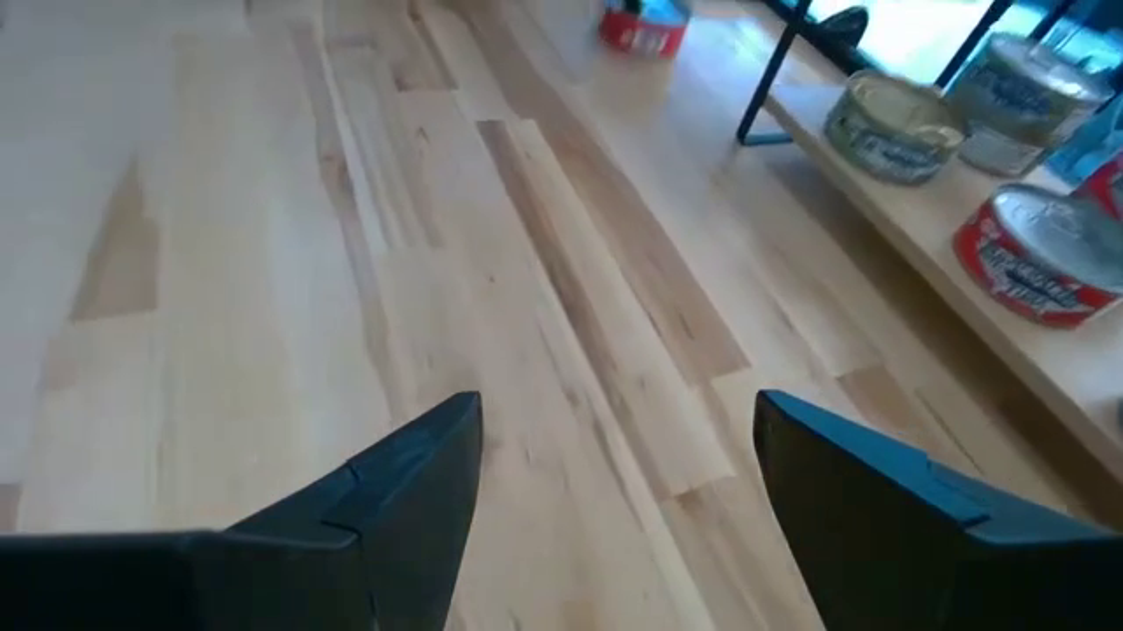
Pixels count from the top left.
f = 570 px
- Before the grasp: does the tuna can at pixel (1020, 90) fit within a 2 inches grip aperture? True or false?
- false
